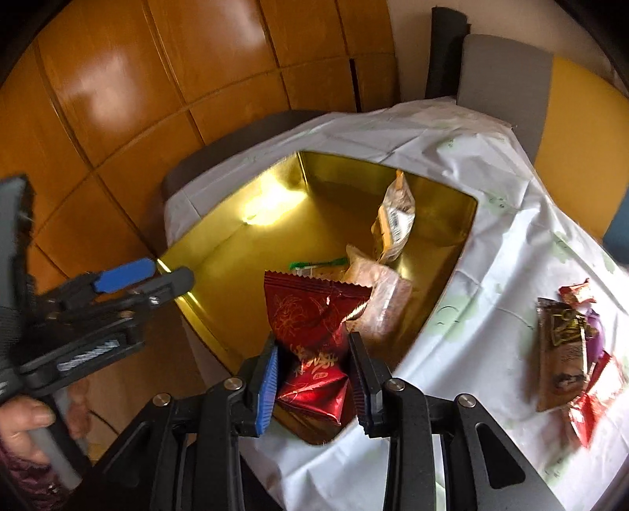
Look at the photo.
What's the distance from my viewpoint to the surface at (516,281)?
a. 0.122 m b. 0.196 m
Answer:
b.
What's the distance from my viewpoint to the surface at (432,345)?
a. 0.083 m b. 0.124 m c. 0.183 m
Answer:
c.
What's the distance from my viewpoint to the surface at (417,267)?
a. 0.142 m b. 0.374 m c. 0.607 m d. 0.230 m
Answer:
d.
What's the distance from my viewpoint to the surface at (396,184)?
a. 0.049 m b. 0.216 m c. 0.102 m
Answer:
b.
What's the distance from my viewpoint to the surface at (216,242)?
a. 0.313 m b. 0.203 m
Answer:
a.
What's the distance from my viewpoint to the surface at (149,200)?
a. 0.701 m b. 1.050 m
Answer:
a.
